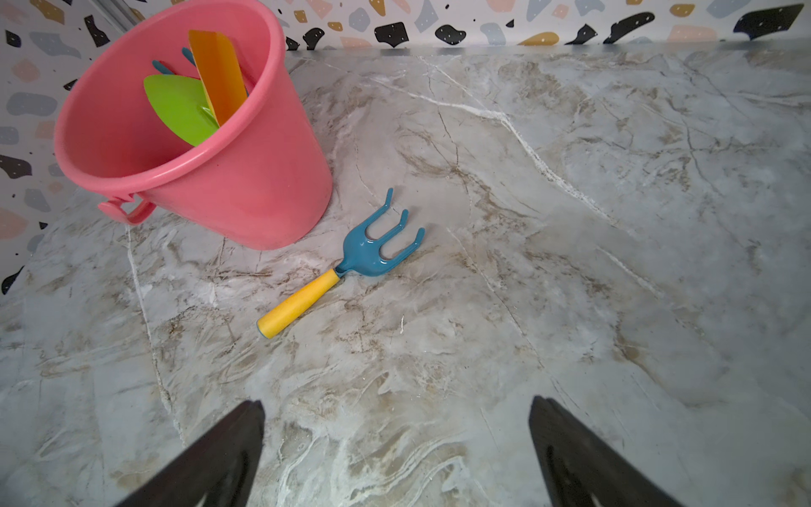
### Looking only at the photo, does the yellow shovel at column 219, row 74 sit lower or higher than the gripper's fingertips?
higher

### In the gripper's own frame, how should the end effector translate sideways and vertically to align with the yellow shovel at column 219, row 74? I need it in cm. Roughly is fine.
18 left, then 11 up

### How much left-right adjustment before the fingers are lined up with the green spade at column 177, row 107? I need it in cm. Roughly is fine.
24 left

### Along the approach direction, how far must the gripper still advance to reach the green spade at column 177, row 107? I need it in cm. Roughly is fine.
26

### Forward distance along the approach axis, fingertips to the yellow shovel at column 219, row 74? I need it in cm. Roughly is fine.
25

